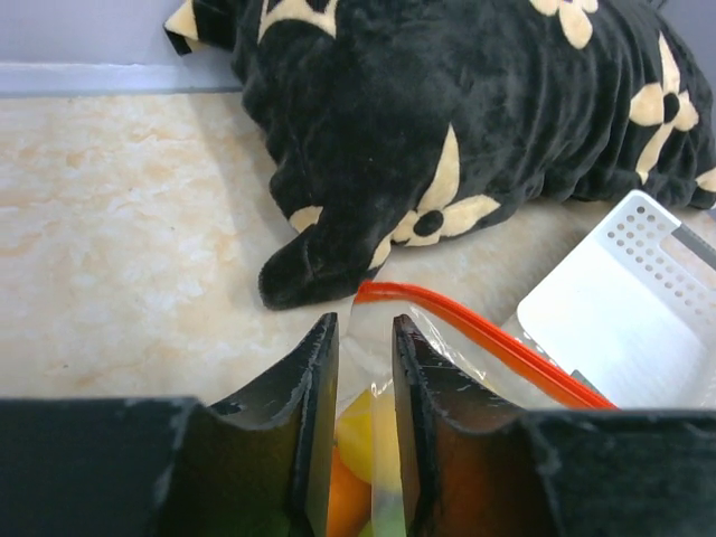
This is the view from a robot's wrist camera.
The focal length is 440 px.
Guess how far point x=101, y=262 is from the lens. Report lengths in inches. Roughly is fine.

14 in.

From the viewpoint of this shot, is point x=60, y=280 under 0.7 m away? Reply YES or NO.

YES.

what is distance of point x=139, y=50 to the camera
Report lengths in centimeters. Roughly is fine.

48 cm.

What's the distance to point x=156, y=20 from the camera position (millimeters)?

463 mm.

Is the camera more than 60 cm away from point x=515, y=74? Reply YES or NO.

NO.

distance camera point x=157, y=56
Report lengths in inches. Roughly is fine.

19 in.

